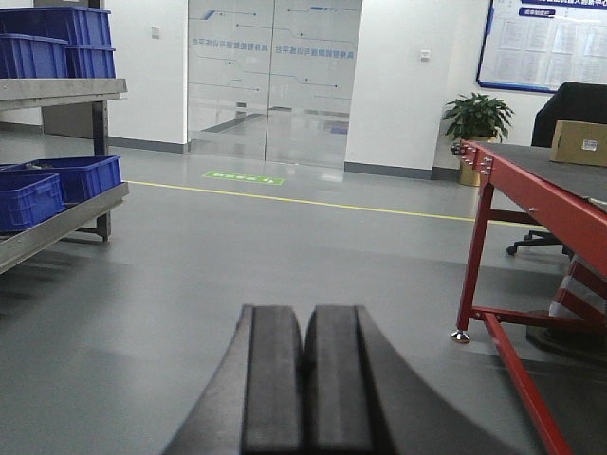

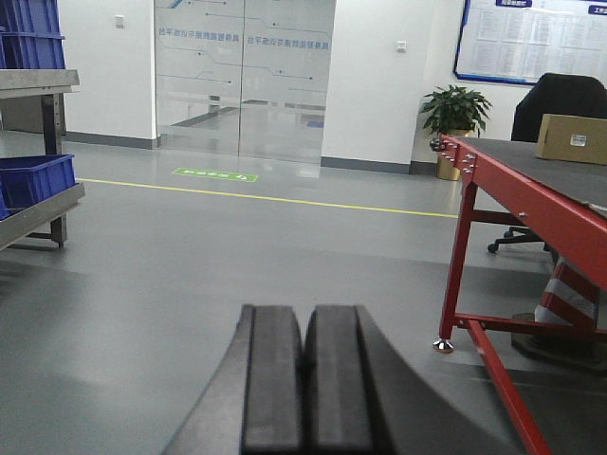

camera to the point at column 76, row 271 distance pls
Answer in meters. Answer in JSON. {"estimate_m": 2.24}
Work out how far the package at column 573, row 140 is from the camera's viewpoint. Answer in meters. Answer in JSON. {"estimate_m": 1.68}
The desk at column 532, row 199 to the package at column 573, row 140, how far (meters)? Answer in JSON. {"estimate_m": 0.65}
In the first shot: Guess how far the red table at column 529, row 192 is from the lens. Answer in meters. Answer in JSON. {"estimate_m": 1.13}
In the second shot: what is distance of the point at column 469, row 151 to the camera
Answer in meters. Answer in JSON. {"estimate_m": 1.76}
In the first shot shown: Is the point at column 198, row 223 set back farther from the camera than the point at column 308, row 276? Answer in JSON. {"estimate": true}
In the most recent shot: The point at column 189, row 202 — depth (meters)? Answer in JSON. {"estimate_m": 3.37}
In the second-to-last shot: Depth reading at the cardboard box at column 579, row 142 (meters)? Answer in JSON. {"estimate_m": 1.35}
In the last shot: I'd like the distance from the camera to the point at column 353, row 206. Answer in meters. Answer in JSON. {"estimate_m": 3.61}
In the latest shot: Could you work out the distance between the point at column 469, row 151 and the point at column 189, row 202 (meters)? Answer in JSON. {"estimate_m": 2.17}
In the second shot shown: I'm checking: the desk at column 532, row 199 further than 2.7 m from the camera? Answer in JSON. {"estimate": false}
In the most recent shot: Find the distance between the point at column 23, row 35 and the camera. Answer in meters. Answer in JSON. {"estimate_m": 1.77}
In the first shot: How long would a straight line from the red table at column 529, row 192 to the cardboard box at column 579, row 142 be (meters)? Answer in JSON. {"estimate_m": 0.36}
